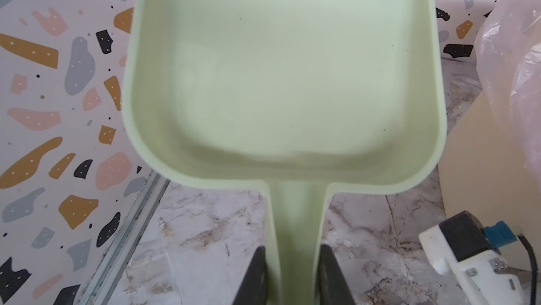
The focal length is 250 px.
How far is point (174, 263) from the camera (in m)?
0.347
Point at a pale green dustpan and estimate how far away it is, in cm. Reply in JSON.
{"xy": [277, 56], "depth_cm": 12.5}
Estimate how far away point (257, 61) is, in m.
0.124
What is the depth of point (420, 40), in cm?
12.5
